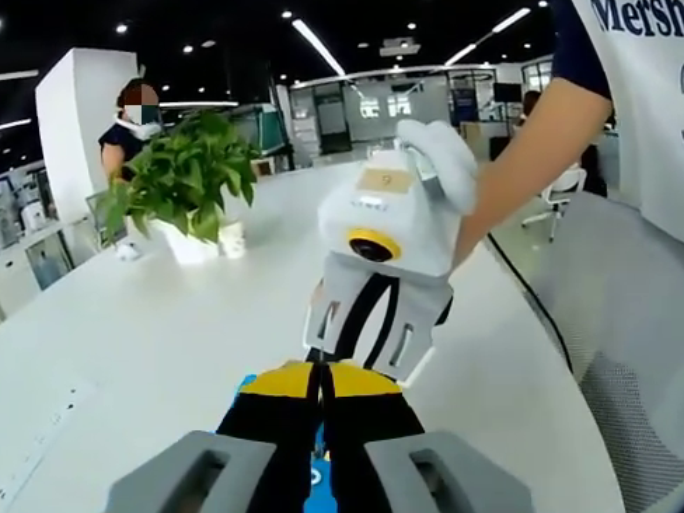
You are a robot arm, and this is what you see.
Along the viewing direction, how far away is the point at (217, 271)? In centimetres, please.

58.0 centimetres

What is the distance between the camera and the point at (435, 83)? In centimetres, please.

471.3 centimetres

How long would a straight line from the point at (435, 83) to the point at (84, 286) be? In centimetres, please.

588.6 centimetres

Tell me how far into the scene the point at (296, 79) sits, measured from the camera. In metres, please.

4.683 metres

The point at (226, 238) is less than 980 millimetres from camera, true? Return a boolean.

True

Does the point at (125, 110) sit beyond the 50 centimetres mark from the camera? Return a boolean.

True

